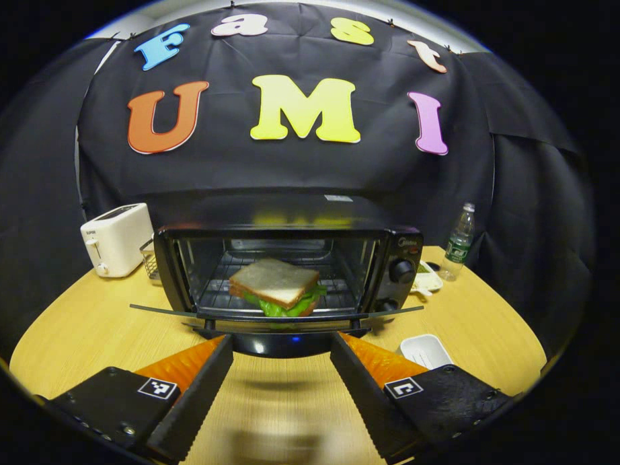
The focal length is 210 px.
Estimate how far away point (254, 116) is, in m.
0.514
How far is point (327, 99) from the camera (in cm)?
50.1
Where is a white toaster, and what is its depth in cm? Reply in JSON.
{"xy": [115, 234], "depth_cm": 37.1}
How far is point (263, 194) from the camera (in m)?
0.600
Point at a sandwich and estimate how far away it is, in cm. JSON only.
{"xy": [276, 284], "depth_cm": 28.2}
